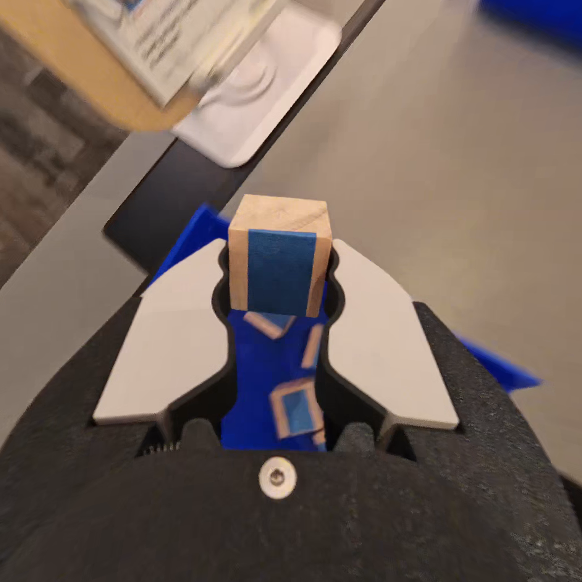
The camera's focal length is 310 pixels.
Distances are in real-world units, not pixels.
From pixel (385, 25), how far is pixel (46, 420)?
49.5 cm

From pixel (498, 463), how far is pixel (135, 335)?
8.2 cm

From pixel (93, 42), how far is pixel (448, 277)?
35.3 cm

